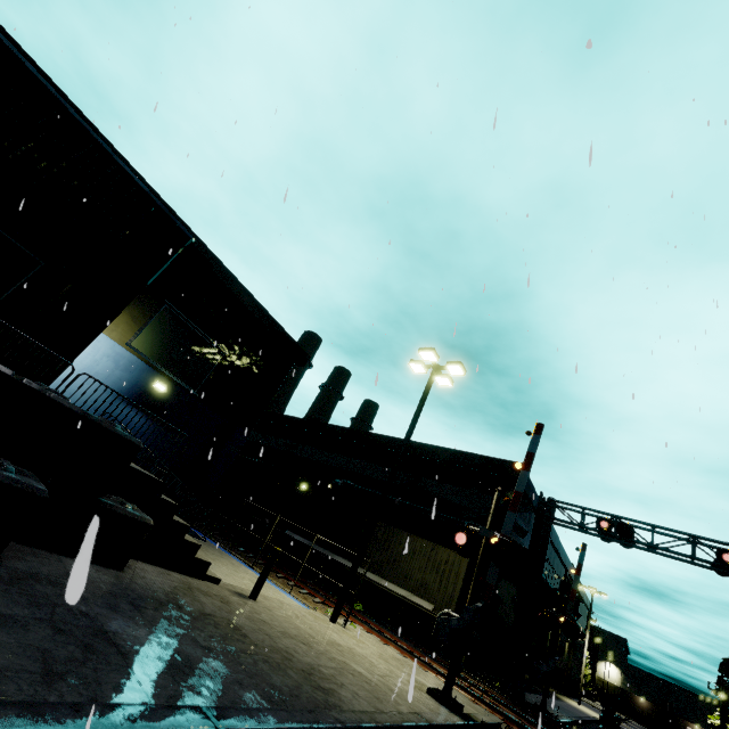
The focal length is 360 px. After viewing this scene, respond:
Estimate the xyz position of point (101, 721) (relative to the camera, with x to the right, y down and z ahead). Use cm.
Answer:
(-188, 256, 261)

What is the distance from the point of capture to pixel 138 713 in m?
2.88

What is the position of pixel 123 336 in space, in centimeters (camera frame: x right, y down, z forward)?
(-1020, -118, 1544)

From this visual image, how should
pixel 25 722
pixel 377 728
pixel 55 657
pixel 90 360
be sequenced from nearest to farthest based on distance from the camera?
pixel 25 722 → pixel 55 657 → pixel 377 728 → pixel 90 360

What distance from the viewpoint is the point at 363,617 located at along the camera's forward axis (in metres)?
15.1

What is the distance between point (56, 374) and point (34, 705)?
21.2 feet

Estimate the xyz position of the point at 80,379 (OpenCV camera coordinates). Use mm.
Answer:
(-11196, 606, 14359)

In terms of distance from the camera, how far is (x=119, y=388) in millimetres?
15398

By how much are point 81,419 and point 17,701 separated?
390 centimetres

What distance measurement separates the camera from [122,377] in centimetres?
1548

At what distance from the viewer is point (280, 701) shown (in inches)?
173

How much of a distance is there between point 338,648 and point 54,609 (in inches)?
260

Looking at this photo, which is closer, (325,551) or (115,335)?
(115,335)

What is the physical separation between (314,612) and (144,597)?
7.54 m

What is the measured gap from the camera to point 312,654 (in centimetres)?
690

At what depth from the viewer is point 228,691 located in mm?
3971

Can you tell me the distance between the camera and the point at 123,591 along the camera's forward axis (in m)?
5.20

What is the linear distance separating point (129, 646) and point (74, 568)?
174 inches

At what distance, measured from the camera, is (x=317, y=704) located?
15.8ft

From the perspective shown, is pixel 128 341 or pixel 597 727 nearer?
pixel 128 341

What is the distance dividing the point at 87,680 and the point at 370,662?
760 cm

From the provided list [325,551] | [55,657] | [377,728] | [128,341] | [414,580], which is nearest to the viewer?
[55,657]

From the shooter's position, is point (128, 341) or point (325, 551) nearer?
point (128, 341)
